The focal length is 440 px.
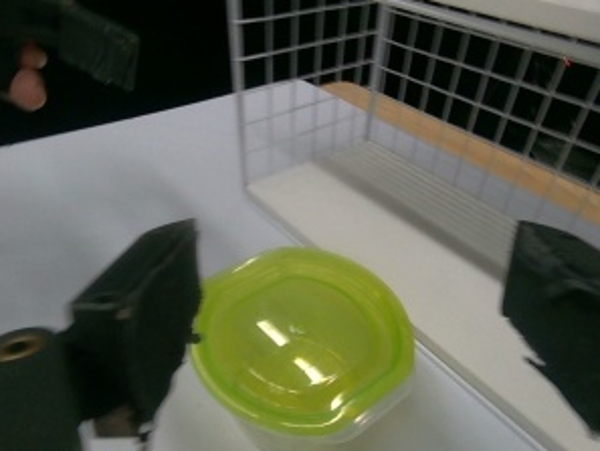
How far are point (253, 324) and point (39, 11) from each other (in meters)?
0.167

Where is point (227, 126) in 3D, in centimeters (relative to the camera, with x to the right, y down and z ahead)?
(-8.4, -11.5, 51.4)

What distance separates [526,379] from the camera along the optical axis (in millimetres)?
244

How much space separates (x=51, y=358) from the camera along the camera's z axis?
6.1cm

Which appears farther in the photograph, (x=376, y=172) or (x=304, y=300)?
(x=376, y=172)

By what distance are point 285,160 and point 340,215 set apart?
0.359 ft

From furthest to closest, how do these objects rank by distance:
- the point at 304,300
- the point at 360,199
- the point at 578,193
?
the point at 578,193
the point at 360,199
the point at 304,300

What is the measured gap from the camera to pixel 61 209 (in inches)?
14.82

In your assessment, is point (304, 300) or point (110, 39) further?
point (304, 300)

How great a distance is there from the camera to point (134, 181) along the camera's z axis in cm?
41.4

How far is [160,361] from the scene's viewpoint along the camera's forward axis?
75 mm

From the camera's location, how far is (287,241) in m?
0.354

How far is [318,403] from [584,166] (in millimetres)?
491

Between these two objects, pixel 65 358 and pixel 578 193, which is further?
pixel 578 193

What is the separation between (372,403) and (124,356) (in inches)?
5.34

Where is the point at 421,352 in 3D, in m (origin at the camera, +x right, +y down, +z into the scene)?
(0.076, 0.079, 0.272)

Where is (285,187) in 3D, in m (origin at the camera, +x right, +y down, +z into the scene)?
(-0.012, -0.034, 0.390)

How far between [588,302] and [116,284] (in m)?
0.077

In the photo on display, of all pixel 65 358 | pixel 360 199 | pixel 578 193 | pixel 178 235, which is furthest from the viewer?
pixel 578 193

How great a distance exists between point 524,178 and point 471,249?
0.178m

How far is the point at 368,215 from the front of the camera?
0.361 metres

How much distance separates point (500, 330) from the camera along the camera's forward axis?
270 millimetres

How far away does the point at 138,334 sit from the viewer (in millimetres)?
68
